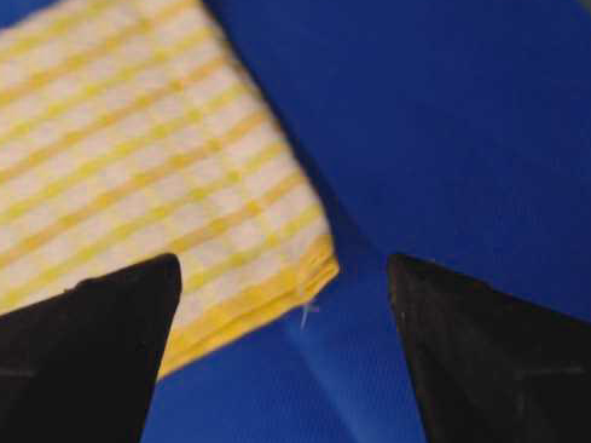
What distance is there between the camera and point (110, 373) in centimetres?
11.8

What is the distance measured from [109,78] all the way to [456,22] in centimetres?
12.8

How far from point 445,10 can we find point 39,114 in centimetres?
15.2

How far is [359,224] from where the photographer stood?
25.9cm

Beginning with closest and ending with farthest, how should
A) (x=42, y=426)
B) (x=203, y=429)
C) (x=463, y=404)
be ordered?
(x=42, y=426) → (x=463, y=404) → (x=203, y=429)

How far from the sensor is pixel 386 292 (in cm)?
24.8

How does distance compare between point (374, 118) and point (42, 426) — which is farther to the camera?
point (374, 118)

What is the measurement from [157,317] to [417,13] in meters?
0.20

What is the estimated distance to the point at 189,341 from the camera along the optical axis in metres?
0.24

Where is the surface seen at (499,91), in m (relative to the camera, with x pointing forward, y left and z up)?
(0.279, -0.072, 0.046)

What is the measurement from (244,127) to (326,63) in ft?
0.14

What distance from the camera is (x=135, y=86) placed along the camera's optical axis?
0.907 feet

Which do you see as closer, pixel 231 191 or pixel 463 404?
pixel 463 404

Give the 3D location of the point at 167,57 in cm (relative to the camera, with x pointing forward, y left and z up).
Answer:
(28.0, 4.5, 5.8)

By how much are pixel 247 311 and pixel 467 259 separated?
7.2cm

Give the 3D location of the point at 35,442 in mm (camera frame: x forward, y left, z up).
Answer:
(88, 29, -25)

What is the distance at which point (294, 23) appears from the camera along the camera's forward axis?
29.7 centimetres

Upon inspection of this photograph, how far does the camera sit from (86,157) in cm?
26.6

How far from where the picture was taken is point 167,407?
0.24 metres

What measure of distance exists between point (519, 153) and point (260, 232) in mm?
92

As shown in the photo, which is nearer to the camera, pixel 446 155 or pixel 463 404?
pixel 463 404

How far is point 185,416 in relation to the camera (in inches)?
9.28

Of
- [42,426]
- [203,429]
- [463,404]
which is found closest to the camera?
[42,426]
